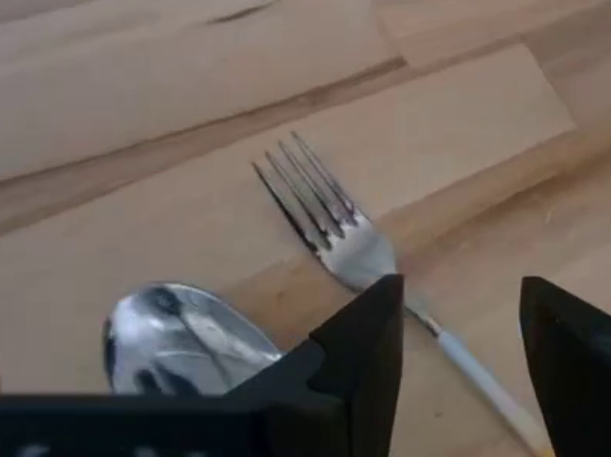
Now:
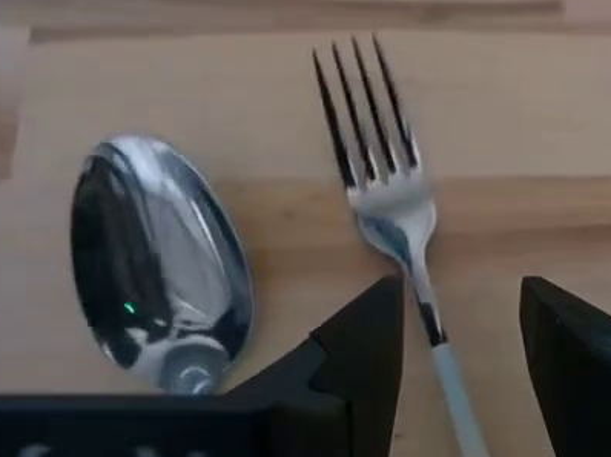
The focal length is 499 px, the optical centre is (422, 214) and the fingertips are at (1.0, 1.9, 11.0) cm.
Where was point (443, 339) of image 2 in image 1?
[440, 330]
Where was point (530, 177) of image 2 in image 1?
[440, 189]
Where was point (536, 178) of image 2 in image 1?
[444, 188]
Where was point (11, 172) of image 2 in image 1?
out of view
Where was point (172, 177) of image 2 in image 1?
[192, 308]
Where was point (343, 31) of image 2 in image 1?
[256, 136]
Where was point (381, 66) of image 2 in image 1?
[303, 151]
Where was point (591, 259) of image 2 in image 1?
[506, 228]
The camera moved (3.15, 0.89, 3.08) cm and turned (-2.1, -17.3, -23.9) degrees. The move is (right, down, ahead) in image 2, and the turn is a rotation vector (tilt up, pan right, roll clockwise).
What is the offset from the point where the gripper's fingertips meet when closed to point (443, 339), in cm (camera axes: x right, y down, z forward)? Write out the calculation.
In image 1: (440, 330)
Lens distortion: small
With the camera's turn undone = (440, 330) rotated by (2.1, 17.3, 23.9) degrees = (544, 345)
Disparity in x = 544 - 443 = 101 px
Pixels from centre = 544 - 422 = 122 px
Depth = (focal length * move right - pixels from centre * move ahead) / disparity = (499 * 3.15 - 122 * 3.08) / 101 = (1571.85 - 375.76) / 101 = 1196.09 / 101 = 11.8 cm
Right of the camera = (x - centre x) * depth / focal length = (443 - 422) * 11.8 / 499 = 0.5 cm
Down from the camera = (y - centre y) * depth / focal length = (339 - 214) * 11.8 / 499 = 3.0 cm
Offset = (right, down, depth) - fingertips = (0.5, 3.0, 11.8) - (1.0, 1.9, 11.0) = (-0.5, 1.1, 0.8) cm
If I closed now, would that point be between the fingertips? maybe
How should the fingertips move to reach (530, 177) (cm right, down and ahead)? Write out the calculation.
In image 1: (440, 189)
Lens distortion: small
With the camera's turn undone = (440, 189) rotated by (2.1, 17.3, 23.9) degrees = (606, 212)
Disparity in x = 606 - 530 = 76 px
Pixels from centre = 606 - 422 = 184 px
Depth = (focal length * move right - pixels from centre * move ahead) / disparity = (499 * 3.15 - 184 * 3.08) / 76 = (1571.85 - 566.72) / 76 = 1005.13 / 76 = 13.2 cm
Right of the camera = (x - centre x) * depth / focal length = (530 - 422) * 13.2 / 499 = 2.9 cm
Down from the camera = (y - centre y) * depth / focal length = (177 - 214) * 13.2 / 499 = -1.0 cm
Offset = (right, down, depth) - fingertips = (2.9, -1.0, 13.2) - (1.0, 1.9, 11.0) = (1.9, -2.9, 2.2) cm
If I closed now, would that point be between the fingertips? no
